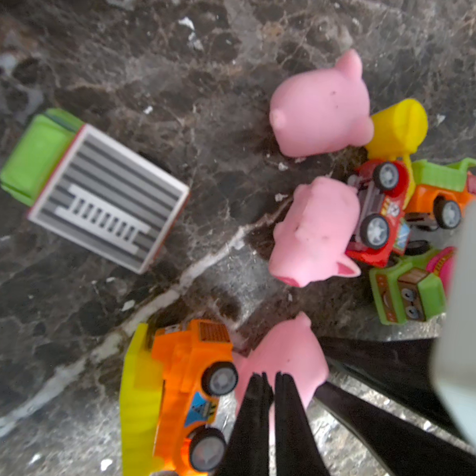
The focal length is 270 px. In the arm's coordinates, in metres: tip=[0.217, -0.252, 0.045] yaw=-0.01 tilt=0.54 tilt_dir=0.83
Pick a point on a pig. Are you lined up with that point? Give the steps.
Pig: at (285, 354)
Spot straight below the gripper: (254, 356)
Offset right in the image: about 0.011 m
Offset up in the image: about 0.001 m
Image right, in the arm's axes = (cos(yaw), sin(yaw)) = (cos(-0.01), sin(-0.01)) = (1.000, -0.010)
Image up, in the arm's axes = (-sin(yaw), cos(yaw)) = (0.010, 1.000)
Move = offset right * image right + offset up * image up = 0.011 * (1.000, -0.010) + 0.001 * (0.010, 1.000) = (0.011, 0.001) m
Target = tip + move = (0.217, -0.252) + (0.011, 0.001) = (0.228, -0.251) m
Length of the move = sqrt(0.011^2 + 0.001^2) = 0.011 m
Lined up (within 0.02 m)? 0.011 < 0.02, so yes
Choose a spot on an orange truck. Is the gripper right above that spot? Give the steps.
Orange truck: at (186, 386)
Spot straight below the gripper: (254, 356)
Offset right in the image: about -0.029 m
Offset up in the image: about 0.003 m
Image right, in the arm's axes = (cos(yaw), sin(yaw)) = (cos(-0.01), sin(-0.01)) = (1.000, -0.010)
Image up, in the arm's axes = (-sin(yaw), cos(yaw)) = (0.010, 1.000)
Move = offset right * image right + offset up * image up = -0.029 * (1.000, -0.010) + 0.003 * (0.010, 1.000) = (-0.029, 0.003) m
Target = tip + move = (0.217, -0.252) + (-0.029, 0.003) = (0.188, -0.249) m
Length of the move = sqrt((-0.029)^2 + 0.003^2) = 0.029 m
Lined up (within 0.02 m)? 0.029 >= 0.02, so no
